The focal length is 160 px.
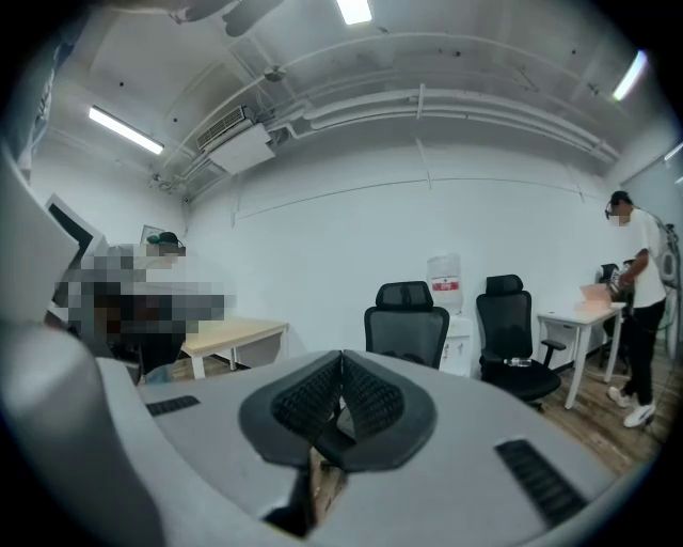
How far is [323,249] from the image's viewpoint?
155.8 centimetres

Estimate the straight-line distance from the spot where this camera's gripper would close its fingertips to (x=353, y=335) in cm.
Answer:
138.4

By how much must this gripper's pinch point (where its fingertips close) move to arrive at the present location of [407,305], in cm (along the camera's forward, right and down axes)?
(81.7, 40.3, 14.2)

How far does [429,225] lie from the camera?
1.286 metres

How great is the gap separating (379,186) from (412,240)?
25.14 inches

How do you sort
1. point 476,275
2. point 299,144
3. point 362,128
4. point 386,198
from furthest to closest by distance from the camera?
point 299,144 > point 362,128 > point 386,198 > point 476,275

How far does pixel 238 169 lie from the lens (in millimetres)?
1845

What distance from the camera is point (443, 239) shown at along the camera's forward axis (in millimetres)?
1241

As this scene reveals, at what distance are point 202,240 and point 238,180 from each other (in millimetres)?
1227

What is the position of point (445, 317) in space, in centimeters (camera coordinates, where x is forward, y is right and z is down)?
(77.3, 56.7, 24.6)

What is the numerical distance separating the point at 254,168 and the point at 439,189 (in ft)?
8.384

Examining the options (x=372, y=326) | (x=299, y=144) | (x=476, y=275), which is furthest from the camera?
(x=299, y=144)

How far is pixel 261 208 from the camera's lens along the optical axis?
1.894m

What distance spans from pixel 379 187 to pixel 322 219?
65.1cm

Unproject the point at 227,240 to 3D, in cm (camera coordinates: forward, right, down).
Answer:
(203.9, -164.3, -46.0)

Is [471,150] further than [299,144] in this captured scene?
No

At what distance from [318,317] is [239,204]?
2.015 metres

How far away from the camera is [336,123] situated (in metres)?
1.251

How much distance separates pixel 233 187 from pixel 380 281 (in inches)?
106.13

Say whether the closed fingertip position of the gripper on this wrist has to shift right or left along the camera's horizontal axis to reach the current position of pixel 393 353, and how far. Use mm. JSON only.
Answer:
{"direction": "right", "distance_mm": 310}

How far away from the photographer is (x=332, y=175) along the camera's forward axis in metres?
1.636

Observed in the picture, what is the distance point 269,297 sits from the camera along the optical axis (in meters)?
1.699

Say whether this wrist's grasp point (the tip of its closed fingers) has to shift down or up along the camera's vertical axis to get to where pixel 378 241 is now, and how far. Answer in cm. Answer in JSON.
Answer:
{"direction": "up", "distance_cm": 32.7}

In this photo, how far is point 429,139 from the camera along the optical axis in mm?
1343

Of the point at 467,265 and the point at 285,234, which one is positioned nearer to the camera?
the point at 467,265

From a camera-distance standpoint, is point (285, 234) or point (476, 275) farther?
point (285, 234)

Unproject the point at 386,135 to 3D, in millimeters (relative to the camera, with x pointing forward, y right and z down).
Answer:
(1498, 526, -1590)
